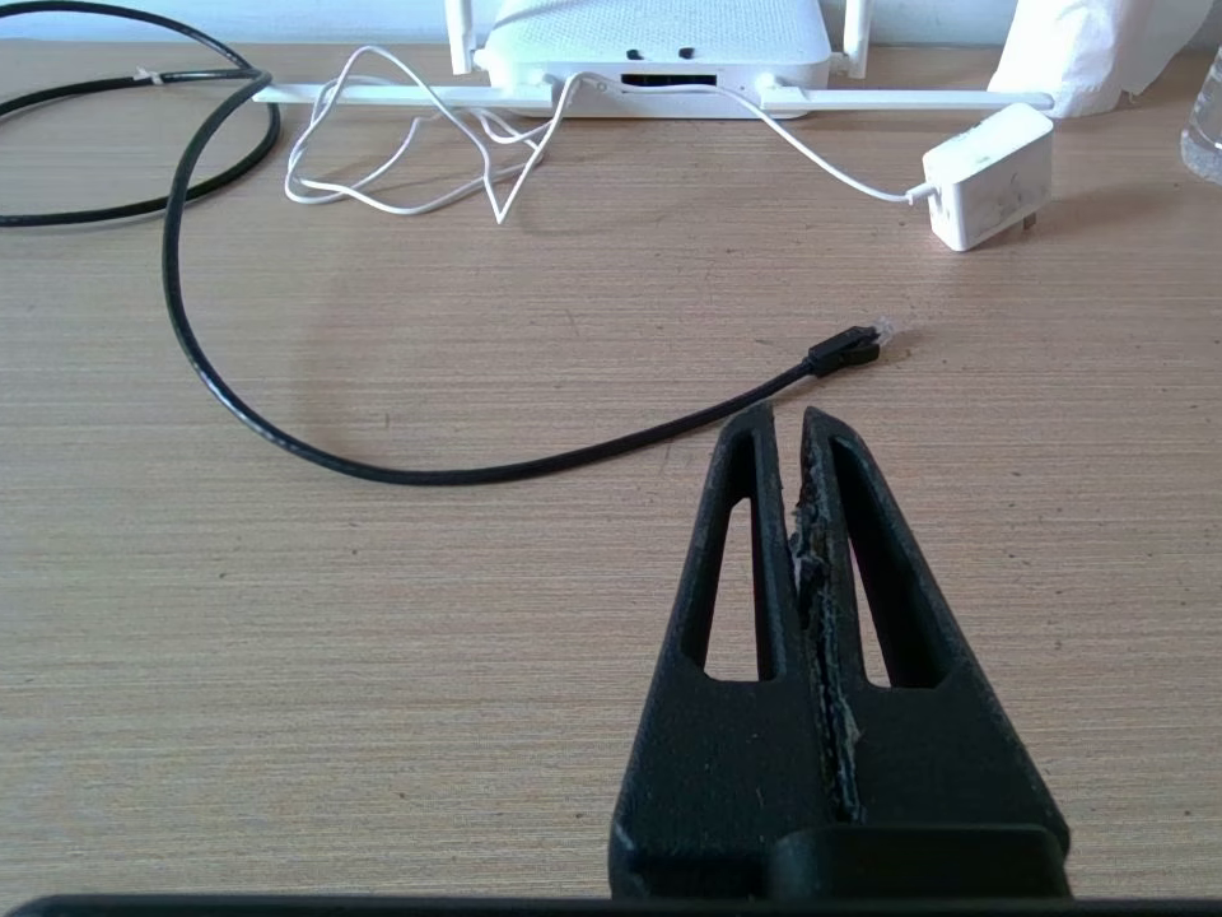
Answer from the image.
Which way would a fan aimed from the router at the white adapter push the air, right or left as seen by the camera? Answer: Right.
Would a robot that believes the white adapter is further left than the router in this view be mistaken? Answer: Yes.
